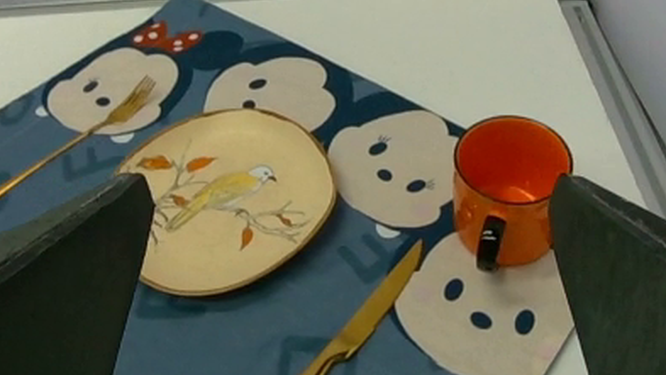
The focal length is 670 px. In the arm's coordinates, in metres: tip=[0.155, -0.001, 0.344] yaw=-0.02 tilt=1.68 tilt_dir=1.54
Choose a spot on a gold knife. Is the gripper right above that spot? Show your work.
Gold knife: at (326, 352)
Where the gripper would land: below the image
Offset right in the image ≈ -0.042 m
Offset up in the image ≈ 0.130 m
Image right, in the arm's axes = (cos(yaw), sin(yaw)) = (cos(-0.02), sin(-0.02)) = (1.000, -0.020)
Image up, in the arm's axes = (-sin(yaw), cos(yaw)) = (0.020, 1.000)
Move = offset right × image right + offset up × image up = -0.042 × (1.000, -0.020) + 0.130 × (0.020, 1.000) = (-0.039, 0.131) m
New position = tip + move = (0.155, -0.001) + (-0.039, 0.131) = (0.116, 0.130) m
Distance to move = √((-0.039)² + 0.131²) = 0.137 m
Lined up (within 0.02 m)? 0.137 ≥ 0.02, so no
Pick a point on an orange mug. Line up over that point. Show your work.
Orange mug: at (509, 187)
Where the gripper would land: below the image
Offset right in the image ≈ 0.109 m
Offset up in the image ≈ 0.259 m
Image right, in the arm's axes = (cos(yaw), sin(yaw)) = (cos(-0.02), sin(-0.02)) = (1.000, -0.020)
Image up, in the arm's axes = (-sin(yaw), cos(yaw)) = (0.020, 1.000)
Move = offset right × image right + offset up × image up = 0.109 × (1.000, -0.020) + 0.259 × (0.020, 1.000) = (0.114, 0.257) m
New position = tip + move = (0.155, -0.001) + (0.114, 0.257) = (0.269, 0.256) m
Distance to move = √(0.114² + 0.257²) = 0.281 m
Lined up to begin with (within 0.02 m)? 0.281 ≥ 0.02, so no
